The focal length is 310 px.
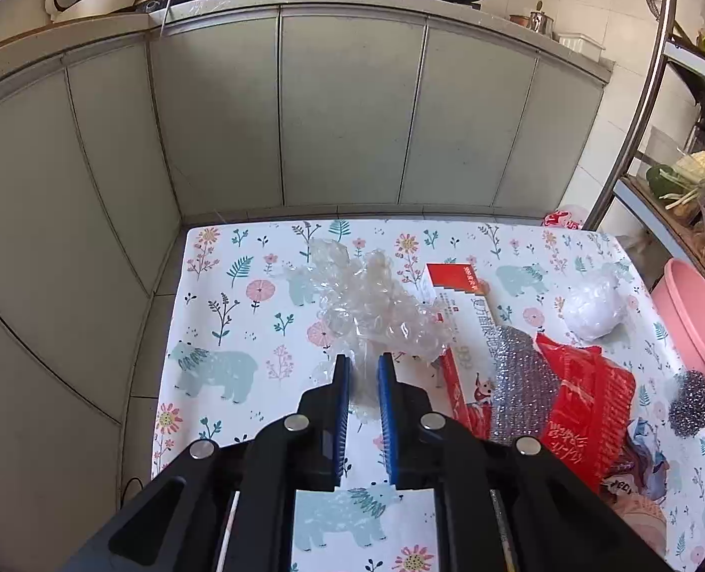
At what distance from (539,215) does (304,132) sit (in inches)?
41.44

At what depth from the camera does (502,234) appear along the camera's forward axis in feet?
0.955

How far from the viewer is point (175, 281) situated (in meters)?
0.818

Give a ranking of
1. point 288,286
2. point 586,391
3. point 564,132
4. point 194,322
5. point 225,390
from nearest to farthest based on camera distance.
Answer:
1. point 586,391
2. point 225,390
3. point 194,322
4. point 288,286
5. point 564,132

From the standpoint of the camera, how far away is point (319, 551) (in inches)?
4.70

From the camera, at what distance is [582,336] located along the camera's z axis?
0.216m

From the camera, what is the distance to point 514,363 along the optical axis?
0.517ft

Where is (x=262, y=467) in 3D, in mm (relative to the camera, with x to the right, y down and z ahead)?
(-21, 42, 60)

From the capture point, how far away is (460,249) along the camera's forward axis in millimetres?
278

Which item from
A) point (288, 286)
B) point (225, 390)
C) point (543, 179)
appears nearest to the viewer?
point (225, 390)

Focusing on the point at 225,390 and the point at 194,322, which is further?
the point at 194,322

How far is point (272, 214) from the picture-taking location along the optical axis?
103.1 centimetres

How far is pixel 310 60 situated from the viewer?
66.2 centimetres

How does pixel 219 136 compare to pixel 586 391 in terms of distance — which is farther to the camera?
pixel 219 136

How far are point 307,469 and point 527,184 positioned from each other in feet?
4.246

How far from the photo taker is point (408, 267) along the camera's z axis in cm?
25.9

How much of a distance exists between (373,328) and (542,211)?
136.7 cm

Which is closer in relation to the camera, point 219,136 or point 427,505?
point 427,505

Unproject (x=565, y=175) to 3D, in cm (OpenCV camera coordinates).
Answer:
(88.8, -47.0, 101.4)

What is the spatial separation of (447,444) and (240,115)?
0.927 metres

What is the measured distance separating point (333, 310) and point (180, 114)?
2.932ft

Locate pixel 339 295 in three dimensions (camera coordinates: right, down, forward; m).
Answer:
(-0.006, 0.004, 0.151)

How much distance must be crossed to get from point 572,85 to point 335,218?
102.7 cm
